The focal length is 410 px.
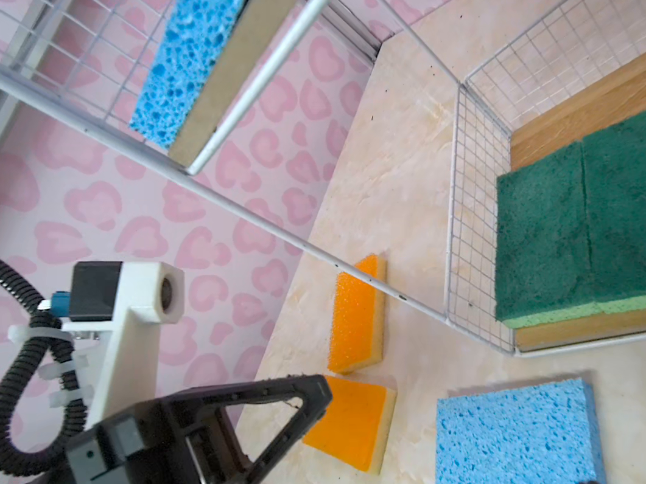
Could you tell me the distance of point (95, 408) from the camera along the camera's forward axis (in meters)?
0.216

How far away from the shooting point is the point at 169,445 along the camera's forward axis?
0.677ft

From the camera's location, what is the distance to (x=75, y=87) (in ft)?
2.074

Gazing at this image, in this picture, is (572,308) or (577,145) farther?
(577,145)

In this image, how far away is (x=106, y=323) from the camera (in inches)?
9.25

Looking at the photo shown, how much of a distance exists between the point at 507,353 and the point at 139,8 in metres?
0.662

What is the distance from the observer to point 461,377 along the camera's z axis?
0.312m

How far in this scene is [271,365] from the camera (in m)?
0.615

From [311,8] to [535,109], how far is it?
32.0 centimetres

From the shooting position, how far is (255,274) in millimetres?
740

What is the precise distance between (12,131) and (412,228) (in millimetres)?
512

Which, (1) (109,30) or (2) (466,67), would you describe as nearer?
(2) (466,67)

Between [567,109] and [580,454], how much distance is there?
0.245m

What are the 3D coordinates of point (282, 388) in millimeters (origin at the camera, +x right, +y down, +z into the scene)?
(-20, 75, 227)

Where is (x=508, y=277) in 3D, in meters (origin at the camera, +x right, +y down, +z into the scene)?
(0.131, 0.023, 0.269)

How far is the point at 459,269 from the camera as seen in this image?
1.181 ft

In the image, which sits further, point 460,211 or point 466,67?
point 466,67

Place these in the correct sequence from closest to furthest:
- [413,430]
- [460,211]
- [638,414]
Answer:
[638,414] < [413,430] < [460,211]

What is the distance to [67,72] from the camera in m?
0.626

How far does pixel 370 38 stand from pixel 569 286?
0.669m

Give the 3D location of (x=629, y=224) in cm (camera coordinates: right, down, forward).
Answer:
(17.7, -1.0, 20.8)

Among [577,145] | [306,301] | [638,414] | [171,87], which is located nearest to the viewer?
[171,87]

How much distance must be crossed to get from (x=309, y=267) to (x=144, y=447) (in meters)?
0.452
